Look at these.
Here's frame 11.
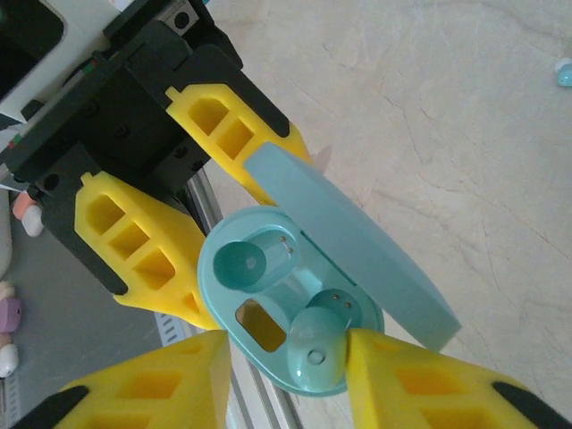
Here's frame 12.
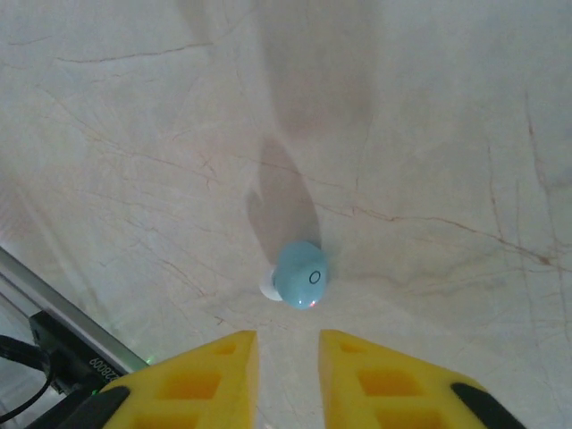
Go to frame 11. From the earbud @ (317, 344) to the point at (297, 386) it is 2 cm.
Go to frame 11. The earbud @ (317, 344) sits 8 cm from the camera.
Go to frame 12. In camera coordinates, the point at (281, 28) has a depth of 9 cm.
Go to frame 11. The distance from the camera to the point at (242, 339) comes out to 10 cm.
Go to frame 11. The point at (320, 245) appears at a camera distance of 6 cm.
